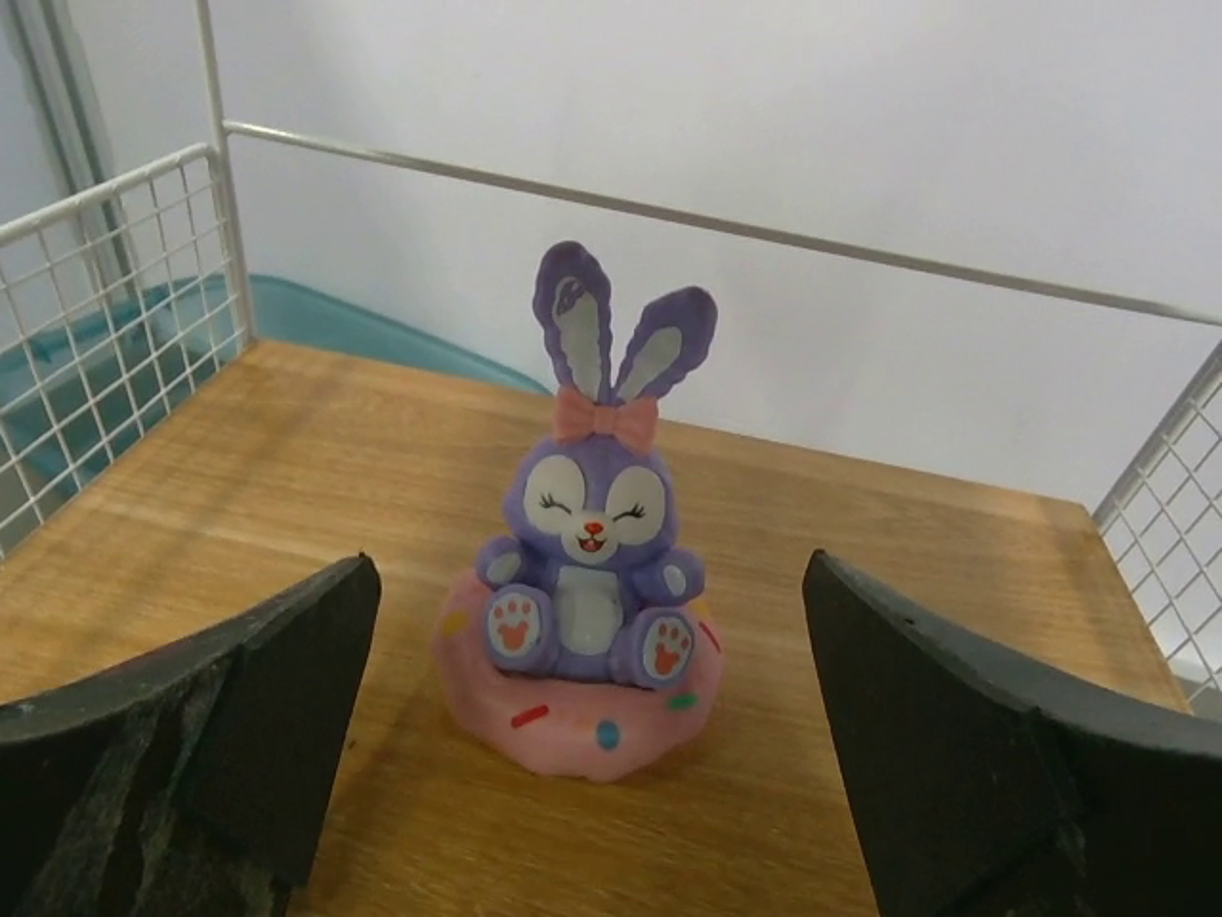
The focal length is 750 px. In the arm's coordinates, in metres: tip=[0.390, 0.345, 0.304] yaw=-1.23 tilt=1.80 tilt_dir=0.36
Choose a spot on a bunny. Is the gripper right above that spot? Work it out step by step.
Bunny: pixel (592, 583)
Where the gripper would land: (587, 596)
Error right in the image ~ 0.001 m
Error up in the image ~ 0.003 m
Image right, in the arm's axes = (cos(yaw), sin(yaw)) = (cos(-1.23), sin(-1.23)) = (0.334, -0.942)
Image up, in the arm's axes = (-sin(yaw), cos(yaw)) = (0.942, 0.334)
Move = error right * image right + error up * image up = 0.001 * (0.334, -0.942) + 0.003 * (0.942, 0.334) = (0.003, 0.000) m
Goal = tip + move = (0.390, 0.345) + (0.003, 0.000) = (0.393, 0.345) m
Length of the move = sqrt(0.003**2 + 0.000**2) = 0.003 m
Lined up (within 0.02 m)? 0.003 < 0.02, so yes
